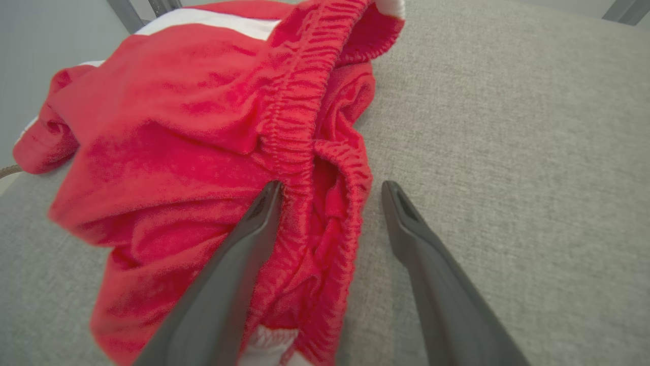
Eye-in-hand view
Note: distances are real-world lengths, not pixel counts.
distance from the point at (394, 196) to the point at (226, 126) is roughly 7cm
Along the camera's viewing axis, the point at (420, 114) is 13cm out.
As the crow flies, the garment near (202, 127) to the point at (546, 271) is 14cm.
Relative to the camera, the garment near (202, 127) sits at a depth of 9cm.
